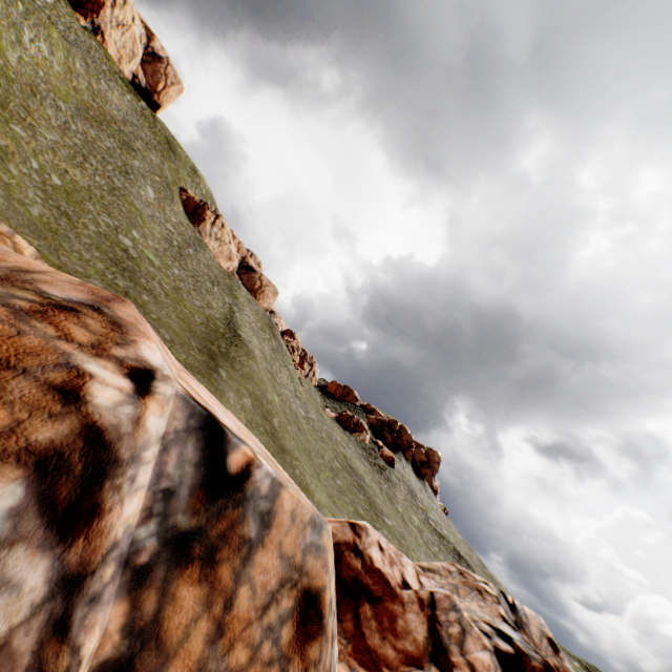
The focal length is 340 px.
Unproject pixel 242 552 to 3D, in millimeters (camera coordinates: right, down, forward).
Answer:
(-1005, 2319, 3594)

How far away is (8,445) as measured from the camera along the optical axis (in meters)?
1.94

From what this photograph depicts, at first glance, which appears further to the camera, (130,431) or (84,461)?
(130,431)

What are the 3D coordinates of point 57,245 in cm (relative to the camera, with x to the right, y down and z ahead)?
(-1579, -514, 1903)

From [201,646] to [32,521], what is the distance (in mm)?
2074

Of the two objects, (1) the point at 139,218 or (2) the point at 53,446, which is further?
(1) the point at 139,218

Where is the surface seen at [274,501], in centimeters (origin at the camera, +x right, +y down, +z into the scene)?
(-75, 201, 409)

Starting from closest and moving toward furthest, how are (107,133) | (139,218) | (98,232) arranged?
1. (98,232)
2. (139,218)
3. (107,133)

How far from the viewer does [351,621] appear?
9.15 meters

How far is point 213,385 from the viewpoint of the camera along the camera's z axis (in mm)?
21141

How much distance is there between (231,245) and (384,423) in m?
44.7

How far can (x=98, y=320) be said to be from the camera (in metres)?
3.39

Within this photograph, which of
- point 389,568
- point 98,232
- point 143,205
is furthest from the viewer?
point 143,205

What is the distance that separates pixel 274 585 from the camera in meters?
3.79

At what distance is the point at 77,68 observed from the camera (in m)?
39.2

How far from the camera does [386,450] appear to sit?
5447 cm

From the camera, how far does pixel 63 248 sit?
63.6 ft

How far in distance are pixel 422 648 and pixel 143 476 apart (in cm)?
1074

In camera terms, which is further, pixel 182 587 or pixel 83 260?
pixel 83 260

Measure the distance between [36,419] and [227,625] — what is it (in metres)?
2.65

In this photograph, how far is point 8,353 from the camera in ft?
7.66

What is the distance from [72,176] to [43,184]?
5.64m

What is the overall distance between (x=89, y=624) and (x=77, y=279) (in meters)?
3.39
